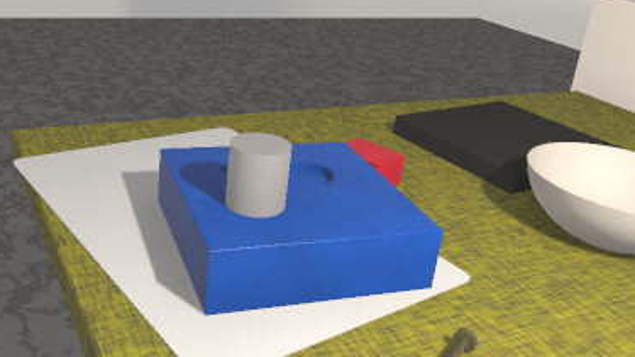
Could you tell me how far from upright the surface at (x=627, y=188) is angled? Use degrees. 39
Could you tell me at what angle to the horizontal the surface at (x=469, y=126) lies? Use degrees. 0
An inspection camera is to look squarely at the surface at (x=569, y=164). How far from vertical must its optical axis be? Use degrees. 63
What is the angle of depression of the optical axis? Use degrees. 24
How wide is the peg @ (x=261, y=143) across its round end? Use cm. 4.3
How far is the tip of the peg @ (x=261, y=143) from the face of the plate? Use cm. 4.7
